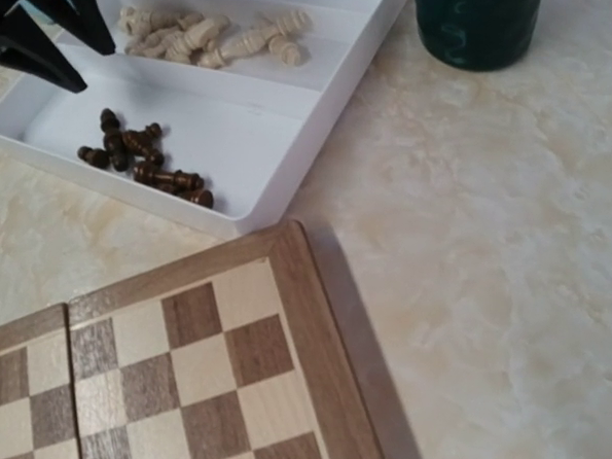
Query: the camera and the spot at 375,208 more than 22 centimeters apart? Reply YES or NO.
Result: YES
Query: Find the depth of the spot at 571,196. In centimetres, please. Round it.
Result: It's about 29 centimeters away.
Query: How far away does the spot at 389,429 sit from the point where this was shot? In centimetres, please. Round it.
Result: It's about 25 centimeters away.
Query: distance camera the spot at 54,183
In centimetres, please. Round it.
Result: The depth is 38 centimeters.
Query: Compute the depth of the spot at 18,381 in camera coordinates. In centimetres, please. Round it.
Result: Maybe 27 centimeters.
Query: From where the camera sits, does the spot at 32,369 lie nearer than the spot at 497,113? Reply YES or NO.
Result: YES
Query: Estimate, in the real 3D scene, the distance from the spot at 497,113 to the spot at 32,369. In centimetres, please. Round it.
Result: I'd say 32 centimeters.
